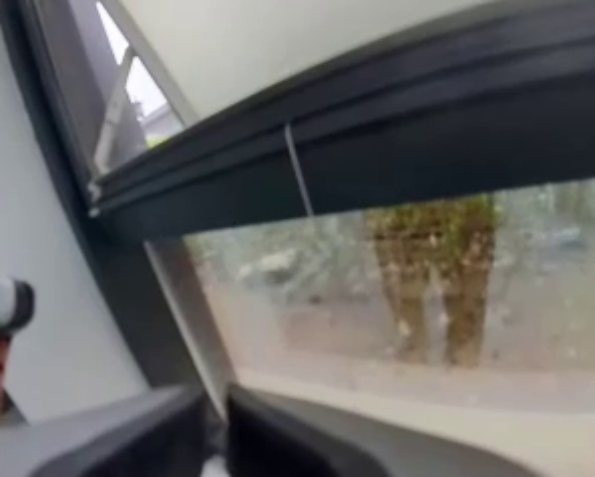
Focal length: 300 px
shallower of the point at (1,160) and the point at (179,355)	point at (1,160)
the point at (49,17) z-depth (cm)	36.7
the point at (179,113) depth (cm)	62.9
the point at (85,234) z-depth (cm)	45.8
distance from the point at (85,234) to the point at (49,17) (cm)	43.9
